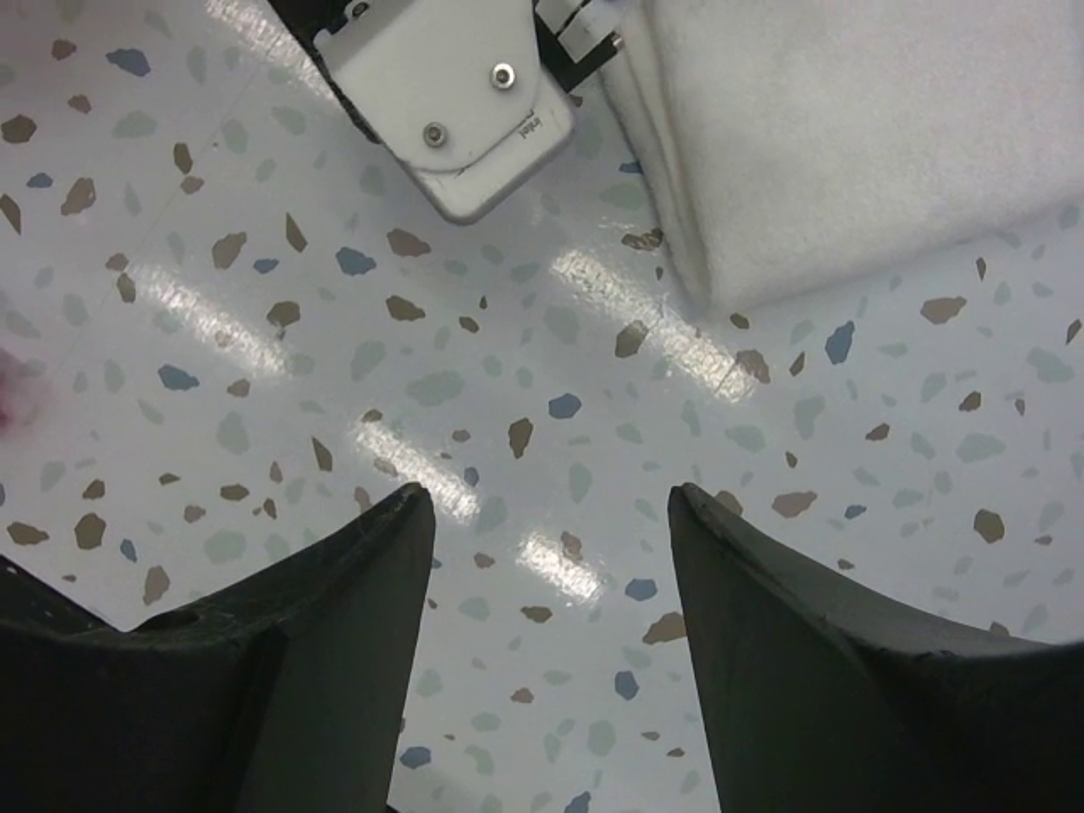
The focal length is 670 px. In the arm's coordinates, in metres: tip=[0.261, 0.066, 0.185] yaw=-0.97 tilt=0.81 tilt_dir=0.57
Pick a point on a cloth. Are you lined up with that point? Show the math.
Cloth: at (847, 136)
Spot straight below the gripper: (542, 429)
Offset right in the image: about 0.130 m
Offset up in the image: about 0.128 m
Image right, in the arm's axes = (cos(yaw), sin(yaw)) = (cos(-0.97), sin(-0.97)) = (0.565, -0.825)
Image up, in the arm's axes = (-sin(yaw), cos(yaw)) = (0.825, 0.565)
Move = offset right * image right + offset up * image up = 0.130 * (0.565, -0.825) + 0.128 * (0.825, 0.565) = (0.179, -0.035) m
Goal = tip + move = (0.261, 0.066) + (0.179, -0.035) = (0.440, 0.031) m
Length of the move = sqrt(0.179^2 + (-0.035)^2) = 0.182 m
Lined up (within 0.02 m)? 0.182 >= 0.02, so no
